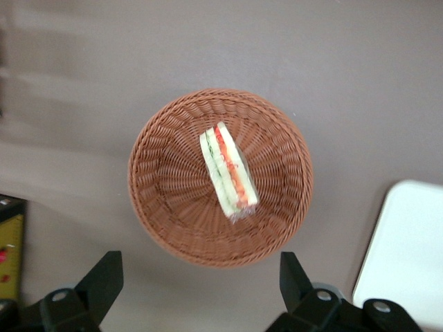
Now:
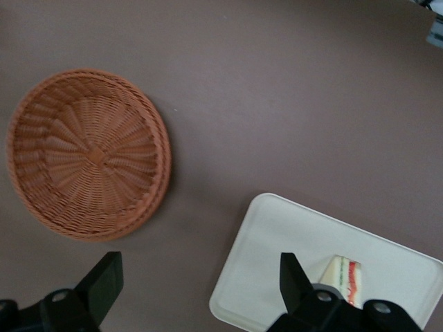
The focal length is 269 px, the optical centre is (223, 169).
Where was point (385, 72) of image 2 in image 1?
out of view
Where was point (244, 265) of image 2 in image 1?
[383, 258]
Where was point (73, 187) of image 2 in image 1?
[196, 214]
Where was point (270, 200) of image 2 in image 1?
[405, 190]
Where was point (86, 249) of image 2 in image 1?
[216, 272]
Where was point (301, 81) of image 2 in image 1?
[431, 58]
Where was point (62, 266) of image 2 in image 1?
[194, 292]
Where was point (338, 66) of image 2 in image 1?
out of view
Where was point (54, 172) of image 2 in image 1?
[173, 203]
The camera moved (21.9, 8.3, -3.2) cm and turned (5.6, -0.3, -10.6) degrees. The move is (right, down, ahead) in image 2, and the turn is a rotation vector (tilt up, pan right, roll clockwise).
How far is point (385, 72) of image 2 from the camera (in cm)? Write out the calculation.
Same point in image 1: out of view, so can't triangulate
Depth ≈ 45.4 cm
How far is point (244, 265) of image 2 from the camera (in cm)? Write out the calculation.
Same point in image 1: (383, 258)
Lens distortion: small
With the camera's turn undone = (383, 258) rotated by (-5.6, 0.3, 10.6) degrees = (369, 318)
Parallax in x = 369 - 244 = 125 px
Pixels from centre = 369 - 223 = 146 px
Depth = (focal length * move right - pixels from centre * move ahead) / parallax = (269 * 21.9 - 146 * (-3.2)) / 125 = (5891.1 - (-467.2)) / 125 = 6358.3 / 125 = 50.9 cm
